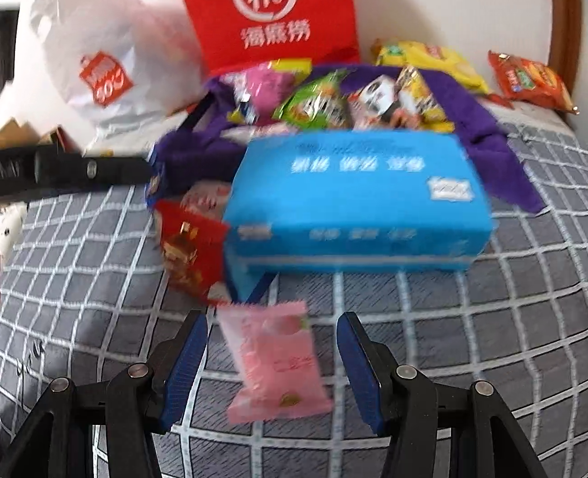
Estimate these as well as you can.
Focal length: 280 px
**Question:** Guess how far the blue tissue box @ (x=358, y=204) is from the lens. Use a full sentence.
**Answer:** From the lens, the blue tissue box @ (x=358, y=204) is about 14.1 centimeters away.

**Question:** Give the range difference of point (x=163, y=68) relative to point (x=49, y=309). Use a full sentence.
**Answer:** With point (x=49, y=309) set to zero depth, point (x=163, y=68) sits at 14.1 centimeters.

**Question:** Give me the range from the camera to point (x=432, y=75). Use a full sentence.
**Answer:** The distance from the camera to point (x=432, y=75) is 29.9 centimeters.

